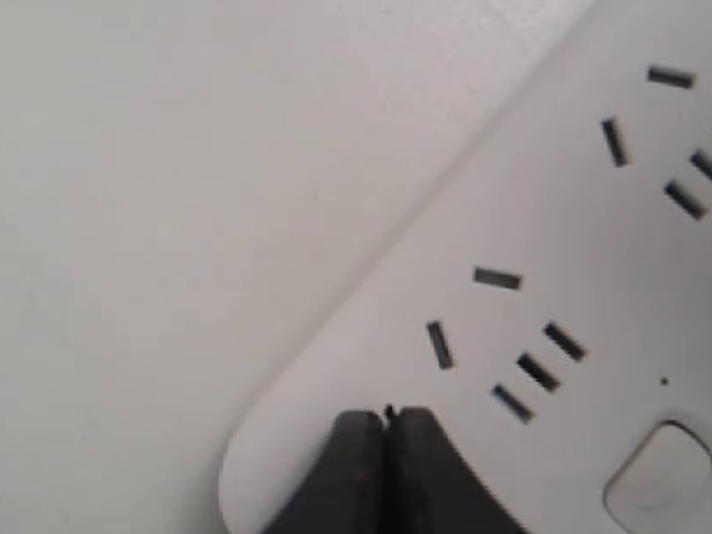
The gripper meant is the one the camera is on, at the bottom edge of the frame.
Input: pointing at the power strip near 664,268: required horizontal and vertical move
Output: Before approaching the power strip near 664,268, the arm must first move 41 millimetres to the right and 29 millimetres up.
Input: How far forward until the jaws are level with the power strip near 664,268?
Output: Only counting the approach direction, the power strip near 664,268 is forward of the fingertip plane by 18 millimetres.
